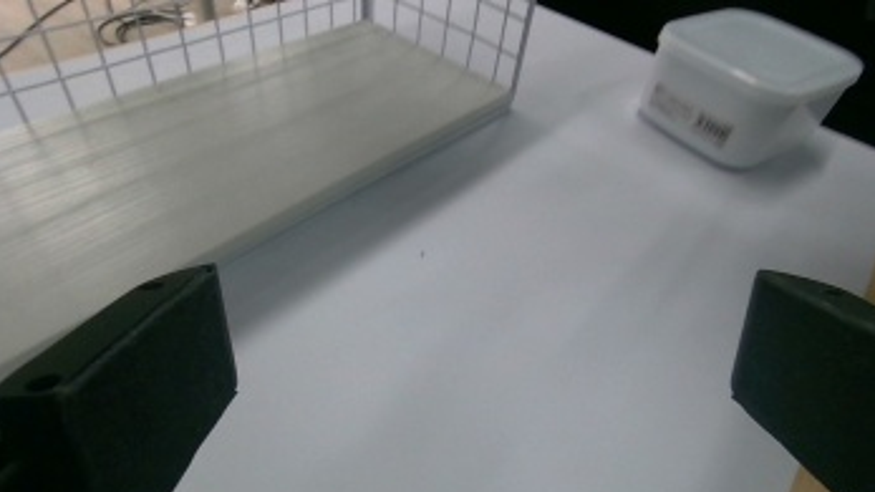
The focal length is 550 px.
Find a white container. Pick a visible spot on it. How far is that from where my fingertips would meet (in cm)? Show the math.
Where the fingertips would meet: pixel (495, 312), depth: about 11.2 cm
White container: pixel (750, 82), depth: about 34.3 cm
Ahead = object depth - fingertip depth = 34.3 - 11.2 = 23.1 cm
Right of the fingertips: about 18.2 cm
Down from the fingertips: about -14.2 cm
Total distance = sqrt(ahead^2 + right^2 + down^2) = sqrt(23.1^2 + 18.2^2 + (-14.2)^2) = 32.7 cm
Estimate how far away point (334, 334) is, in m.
0.250
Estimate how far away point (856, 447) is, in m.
0.073
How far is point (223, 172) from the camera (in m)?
0.294
